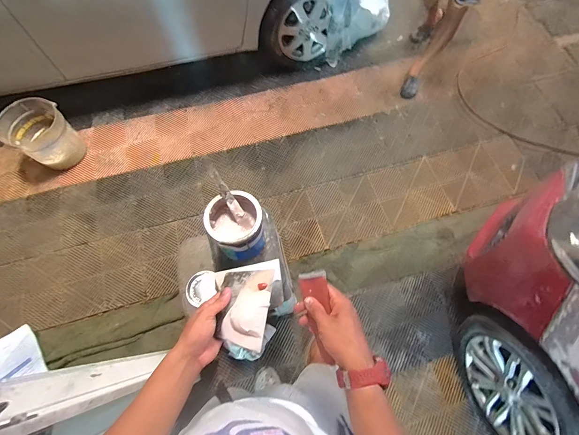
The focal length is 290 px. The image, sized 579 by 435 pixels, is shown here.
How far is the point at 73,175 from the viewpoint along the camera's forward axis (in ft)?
5.519

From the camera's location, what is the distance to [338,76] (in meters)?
2.102

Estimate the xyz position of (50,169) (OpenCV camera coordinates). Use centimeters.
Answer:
(-143.6, -28.9, 172.9)

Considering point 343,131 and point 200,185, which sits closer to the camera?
point 200,185

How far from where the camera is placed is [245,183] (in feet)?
5.680

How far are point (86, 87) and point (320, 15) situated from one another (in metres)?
1.522

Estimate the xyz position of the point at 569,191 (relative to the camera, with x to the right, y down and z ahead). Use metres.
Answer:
(0.989, -0.092, 1.015)

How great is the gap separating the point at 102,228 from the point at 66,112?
0.804m

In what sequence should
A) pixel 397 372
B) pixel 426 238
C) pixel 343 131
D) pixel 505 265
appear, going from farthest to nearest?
pixel 343 131
pixel 426 238
pixel 397 372
pixel 505 265

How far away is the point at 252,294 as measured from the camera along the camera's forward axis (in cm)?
53.4

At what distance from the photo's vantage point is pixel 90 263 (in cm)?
150.4

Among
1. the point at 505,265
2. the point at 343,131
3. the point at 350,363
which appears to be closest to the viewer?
the point at 350,363

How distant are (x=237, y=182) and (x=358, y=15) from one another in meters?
1.339

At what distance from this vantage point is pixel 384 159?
5.967 ft

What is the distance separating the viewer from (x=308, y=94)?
202.6cm

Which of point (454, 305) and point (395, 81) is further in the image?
point (395, 81)

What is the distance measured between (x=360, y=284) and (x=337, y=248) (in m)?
0.226

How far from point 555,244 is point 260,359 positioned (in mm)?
1221

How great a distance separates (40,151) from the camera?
155.3cm

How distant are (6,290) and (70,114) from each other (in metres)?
1.066

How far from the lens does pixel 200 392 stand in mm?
1299

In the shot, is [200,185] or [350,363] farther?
[200,185]

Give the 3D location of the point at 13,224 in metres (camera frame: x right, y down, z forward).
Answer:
(-1.485, 0.039, 1.548)
